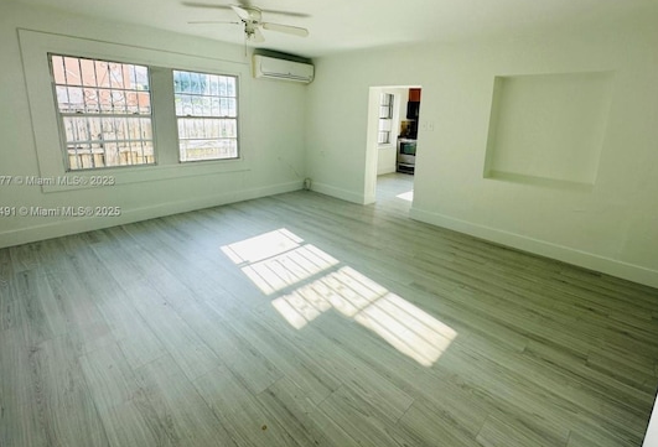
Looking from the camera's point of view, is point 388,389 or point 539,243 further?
point 539,243

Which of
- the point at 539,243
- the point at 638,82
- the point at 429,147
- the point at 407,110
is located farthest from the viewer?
the point at 407,110

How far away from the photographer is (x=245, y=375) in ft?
6.85

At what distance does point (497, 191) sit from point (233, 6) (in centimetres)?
359

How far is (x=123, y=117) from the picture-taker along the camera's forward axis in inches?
177

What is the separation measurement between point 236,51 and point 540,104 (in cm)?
444

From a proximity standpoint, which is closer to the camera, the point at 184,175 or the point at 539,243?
the point at 539,243

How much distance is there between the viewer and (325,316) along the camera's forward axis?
267 centimetres

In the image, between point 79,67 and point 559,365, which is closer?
point 559,365

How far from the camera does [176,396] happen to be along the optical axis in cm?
195

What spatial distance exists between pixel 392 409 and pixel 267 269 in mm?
1967

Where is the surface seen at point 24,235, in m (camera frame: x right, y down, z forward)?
(-3.42, 0.13, 4.05)

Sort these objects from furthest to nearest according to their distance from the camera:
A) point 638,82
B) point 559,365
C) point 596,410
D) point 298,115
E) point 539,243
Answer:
point 298,115 → point 539,243 → point 638,82 → point 559,365 → point 596,410

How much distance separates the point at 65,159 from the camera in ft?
13.6

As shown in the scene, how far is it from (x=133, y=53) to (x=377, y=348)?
4.58m

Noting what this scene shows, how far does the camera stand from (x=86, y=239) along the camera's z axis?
13.7 ft

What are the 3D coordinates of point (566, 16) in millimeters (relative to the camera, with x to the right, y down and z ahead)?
(2241, -1943, 2865)

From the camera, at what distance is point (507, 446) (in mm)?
1610

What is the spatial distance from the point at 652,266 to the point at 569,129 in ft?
5.58

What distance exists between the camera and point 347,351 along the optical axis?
7.51ft

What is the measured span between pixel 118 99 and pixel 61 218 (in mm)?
1622

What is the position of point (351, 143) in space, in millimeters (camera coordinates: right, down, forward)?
(420, -1422, 5751)

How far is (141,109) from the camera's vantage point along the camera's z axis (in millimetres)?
4634
